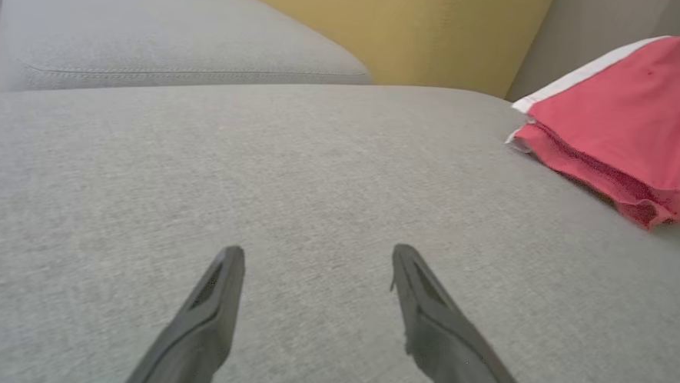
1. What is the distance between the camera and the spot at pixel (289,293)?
14.2 cm
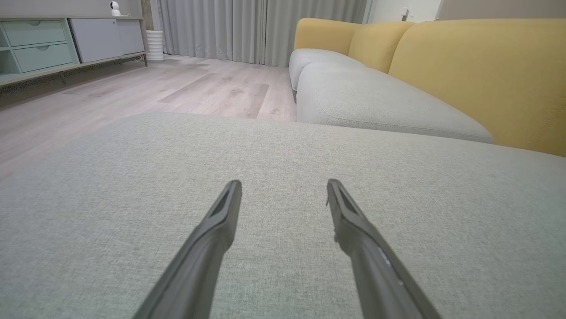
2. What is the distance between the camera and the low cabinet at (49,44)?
136.8 cm
